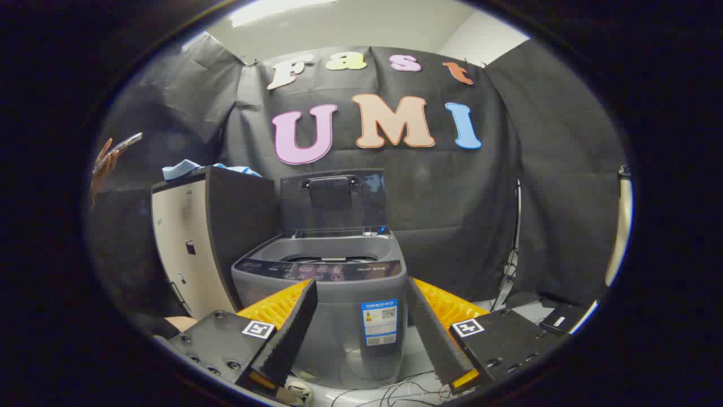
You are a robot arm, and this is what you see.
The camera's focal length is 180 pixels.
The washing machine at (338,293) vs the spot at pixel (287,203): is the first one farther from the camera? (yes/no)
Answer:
No.
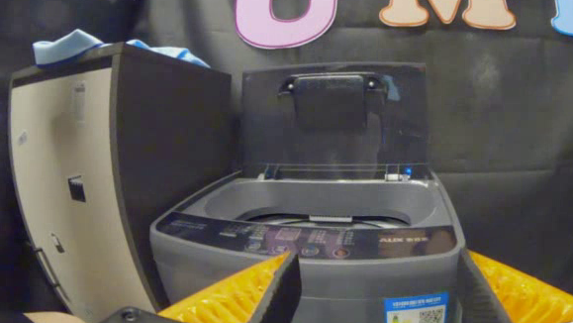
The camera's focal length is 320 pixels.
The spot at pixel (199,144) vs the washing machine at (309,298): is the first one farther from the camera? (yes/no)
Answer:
Yes.
